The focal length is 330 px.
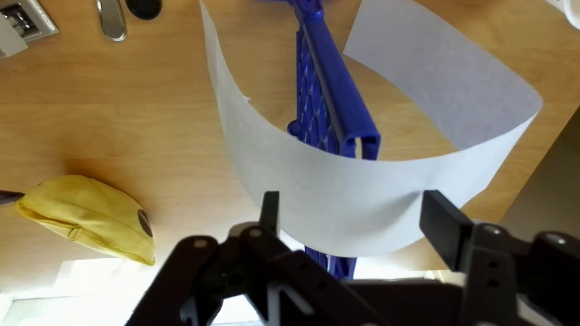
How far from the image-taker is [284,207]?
18.4cm

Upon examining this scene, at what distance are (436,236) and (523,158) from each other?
44.9 cm

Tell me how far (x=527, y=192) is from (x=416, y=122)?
1.960ft

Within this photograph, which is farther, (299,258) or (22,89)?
(22,89)

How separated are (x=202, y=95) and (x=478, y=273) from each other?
1.159 ft

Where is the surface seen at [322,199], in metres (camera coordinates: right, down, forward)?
(0.016, 0.017, 0.167)

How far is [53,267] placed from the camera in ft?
1.934

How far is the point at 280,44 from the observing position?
0.354 metres

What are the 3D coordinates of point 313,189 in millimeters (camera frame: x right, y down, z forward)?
(11, 12, 166)

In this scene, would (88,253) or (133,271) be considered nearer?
(88,253)

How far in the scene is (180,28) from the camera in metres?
0.335

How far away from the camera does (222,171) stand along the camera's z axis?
18.54 inches

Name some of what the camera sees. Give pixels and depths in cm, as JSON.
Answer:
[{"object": "yellow pouch", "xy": [90, 217], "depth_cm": 42.9}, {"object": "paper", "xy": [335, 194], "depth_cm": 16.2}]

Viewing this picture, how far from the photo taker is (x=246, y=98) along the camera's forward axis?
394 millimetres

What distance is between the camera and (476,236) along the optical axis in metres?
0.116

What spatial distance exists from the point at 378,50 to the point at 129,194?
390 millimetres

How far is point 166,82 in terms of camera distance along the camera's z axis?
37.2 centimetres

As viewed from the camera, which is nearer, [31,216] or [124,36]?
[124,36]
